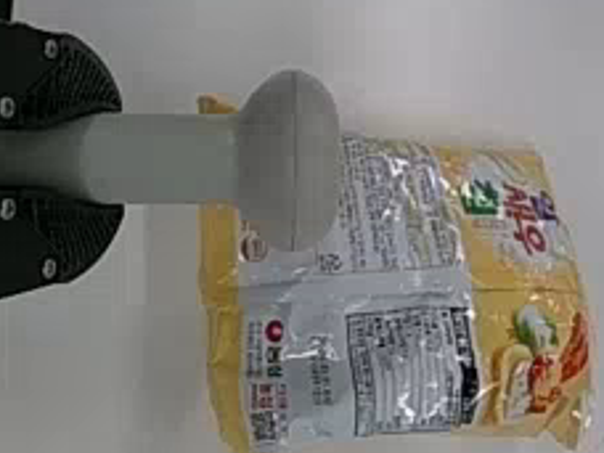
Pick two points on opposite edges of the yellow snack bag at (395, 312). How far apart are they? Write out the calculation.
Real size ≈ 14.2 cm
Edges: (381, 141), (405, 434)
Apparent size = √((405 − 381)² + (434 − 141)²) = 294 px
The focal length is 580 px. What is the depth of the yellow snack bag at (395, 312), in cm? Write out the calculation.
Depth = focal length × real size ÷ apparent size = 580 × 14.2 ÷ 294 = 28.0 cm
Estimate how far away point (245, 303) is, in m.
0.27
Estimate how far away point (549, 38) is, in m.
0.47
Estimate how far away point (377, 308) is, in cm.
27.4
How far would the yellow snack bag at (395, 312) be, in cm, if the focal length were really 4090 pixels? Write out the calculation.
Depth = focal length × real size ÷ apparent size = 4090 × 14.2 ÷ 294 = 197.5 cm
